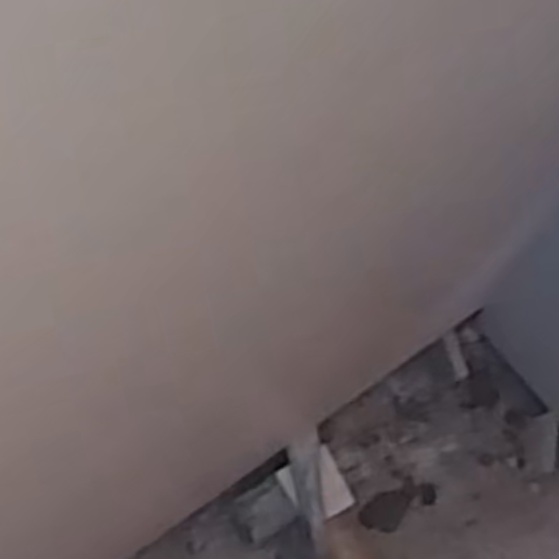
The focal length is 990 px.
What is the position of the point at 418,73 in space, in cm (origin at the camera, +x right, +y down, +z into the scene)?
(7.4, -10.9, 57.0)

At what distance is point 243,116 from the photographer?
0.620 meters

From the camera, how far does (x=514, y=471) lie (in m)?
0.747

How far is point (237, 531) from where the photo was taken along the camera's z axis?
2.297ft

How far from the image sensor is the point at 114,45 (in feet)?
2.011

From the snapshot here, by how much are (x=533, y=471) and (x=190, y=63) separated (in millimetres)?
384

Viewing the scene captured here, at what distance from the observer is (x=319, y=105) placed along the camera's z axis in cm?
60.0

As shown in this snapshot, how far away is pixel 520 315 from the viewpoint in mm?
735

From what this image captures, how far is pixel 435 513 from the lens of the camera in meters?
0.718

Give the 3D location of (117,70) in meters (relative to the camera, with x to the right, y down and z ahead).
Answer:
(-0.099, -0.125, 0.621)

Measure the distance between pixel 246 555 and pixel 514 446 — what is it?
8.55 inches

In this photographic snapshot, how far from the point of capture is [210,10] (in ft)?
1.930

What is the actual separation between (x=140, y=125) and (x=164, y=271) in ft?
0.320

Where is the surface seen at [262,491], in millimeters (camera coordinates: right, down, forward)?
(-11, 146, 675)

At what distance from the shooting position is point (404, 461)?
74.7 cm

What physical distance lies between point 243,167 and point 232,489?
0.742 ft
